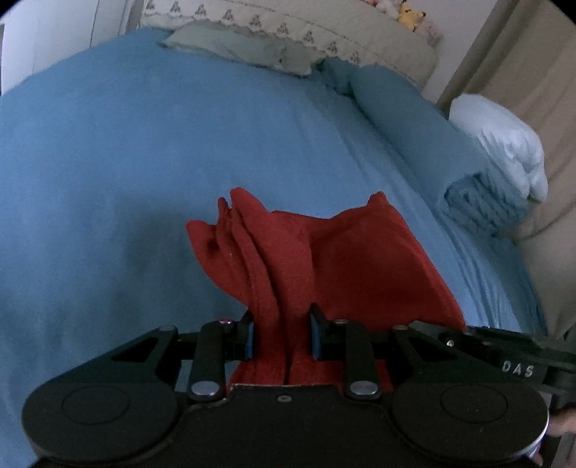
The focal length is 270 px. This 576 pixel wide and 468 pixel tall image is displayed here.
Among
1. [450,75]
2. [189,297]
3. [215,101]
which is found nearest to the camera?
[189,297]

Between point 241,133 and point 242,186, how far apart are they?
0.565 feet

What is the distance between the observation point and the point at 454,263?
48.3 centimetres

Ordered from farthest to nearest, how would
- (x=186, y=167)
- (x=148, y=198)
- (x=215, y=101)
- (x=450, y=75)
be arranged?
1. (x=450, y=75)
2. (x=215, y=101)
3. (x=186, y=167)
4. (x=148, y=198)

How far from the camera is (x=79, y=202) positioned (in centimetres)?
23.9

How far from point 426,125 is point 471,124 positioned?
15.9 centimetres

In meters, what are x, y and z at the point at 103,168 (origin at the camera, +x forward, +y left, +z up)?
(0.287, 0.248, 0.103)

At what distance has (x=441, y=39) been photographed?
47.44 inches

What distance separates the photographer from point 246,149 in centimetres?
44.6

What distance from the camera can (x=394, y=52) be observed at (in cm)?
126.5

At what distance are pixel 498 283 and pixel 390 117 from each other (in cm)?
62.9

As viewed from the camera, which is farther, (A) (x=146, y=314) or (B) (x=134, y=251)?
(B) (x=134, y=251)

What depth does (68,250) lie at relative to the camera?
0.201 meters

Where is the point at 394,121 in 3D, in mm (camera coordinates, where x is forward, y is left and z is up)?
(784, -352, 413)

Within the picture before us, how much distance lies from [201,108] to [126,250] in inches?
15.34

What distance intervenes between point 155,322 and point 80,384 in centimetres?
16.6

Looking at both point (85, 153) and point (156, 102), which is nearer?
point (85, 153)

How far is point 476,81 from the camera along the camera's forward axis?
0.903m

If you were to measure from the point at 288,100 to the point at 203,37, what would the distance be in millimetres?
595

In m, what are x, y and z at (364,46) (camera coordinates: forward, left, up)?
(1.236, -0.453, 1.181)

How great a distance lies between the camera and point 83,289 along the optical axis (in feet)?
0.615

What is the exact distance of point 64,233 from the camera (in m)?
0.209

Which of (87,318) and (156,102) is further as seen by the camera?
(156,102)
